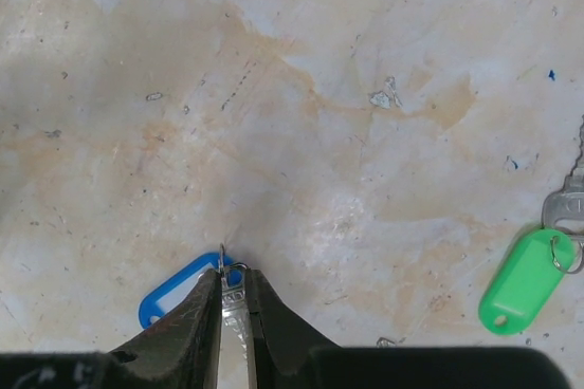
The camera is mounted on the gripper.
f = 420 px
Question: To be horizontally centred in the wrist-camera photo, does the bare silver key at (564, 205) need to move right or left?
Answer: left

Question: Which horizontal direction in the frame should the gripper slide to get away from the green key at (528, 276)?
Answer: left

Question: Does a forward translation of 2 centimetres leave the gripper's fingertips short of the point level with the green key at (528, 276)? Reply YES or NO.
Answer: NO.

